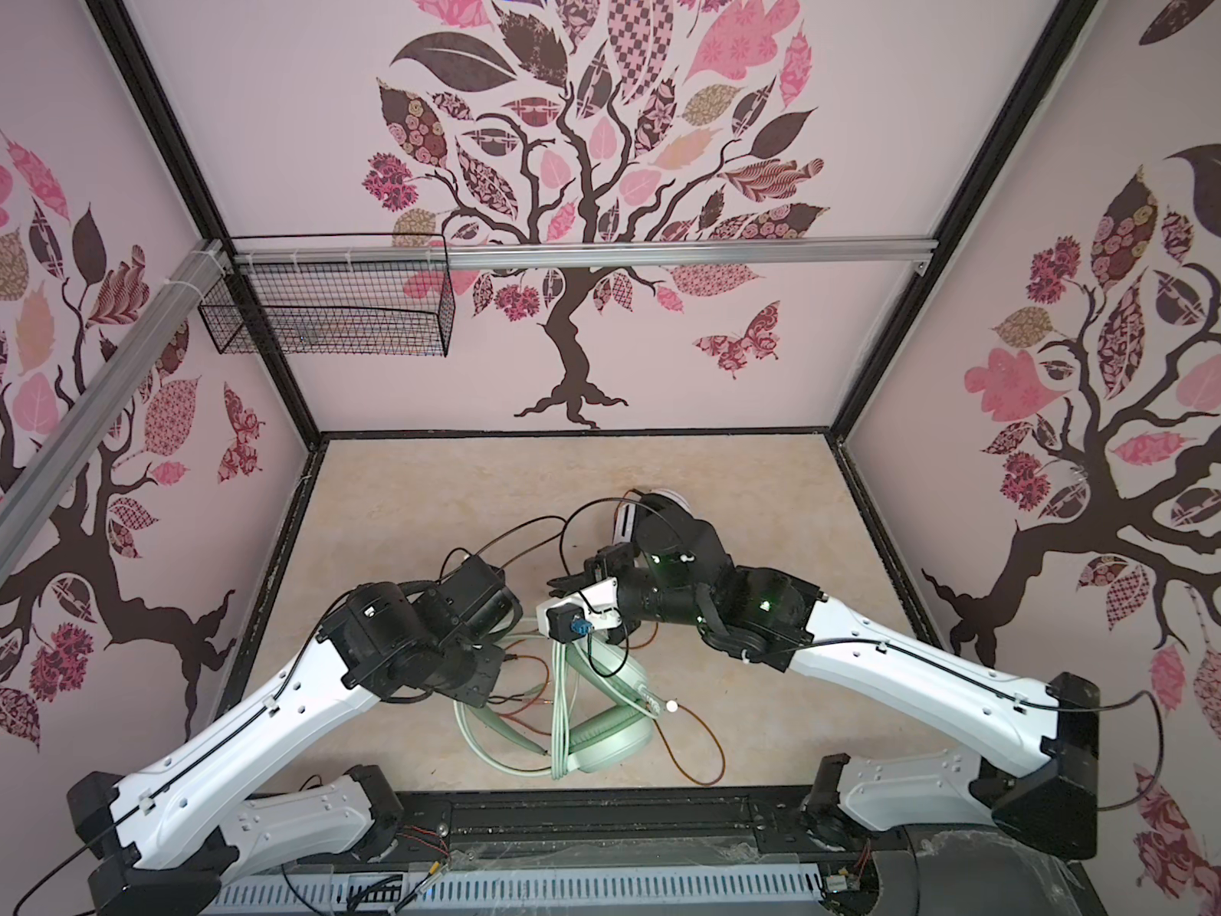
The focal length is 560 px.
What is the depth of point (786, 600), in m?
0.504
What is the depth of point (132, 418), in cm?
74.4
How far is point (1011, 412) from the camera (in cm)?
82.0
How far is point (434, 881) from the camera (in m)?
0.712
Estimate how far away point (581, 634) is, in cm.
53.3
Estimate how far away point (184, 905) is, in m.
0.430
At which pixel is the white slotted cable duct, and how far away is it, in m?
(334, 892), 0.715 m
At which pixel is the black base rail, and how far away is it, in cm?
(717, 824), 77.4 cm
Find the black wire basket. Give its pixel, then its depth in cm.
(316, 284), 94.5 cm
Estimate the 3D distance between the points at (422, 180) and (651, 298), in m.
0.443
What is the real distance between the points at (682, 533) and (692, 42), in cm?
66.9
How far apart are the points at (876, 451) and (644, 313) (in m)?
0.594
